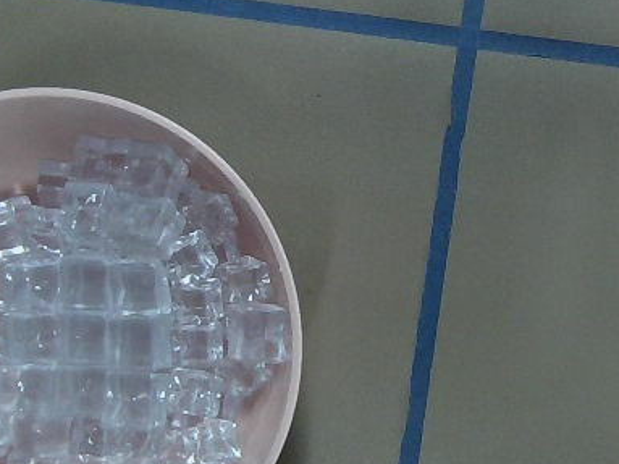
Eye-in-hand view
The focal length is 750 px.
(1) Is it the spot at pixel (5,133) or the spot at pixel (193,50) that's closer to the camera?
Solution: spot at pixel (5,133)
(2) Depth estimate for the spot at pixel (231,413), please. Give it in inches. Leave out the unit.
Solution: 13.5
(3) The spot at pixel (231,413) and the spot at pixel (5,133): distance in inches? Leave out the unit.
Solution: 6.1
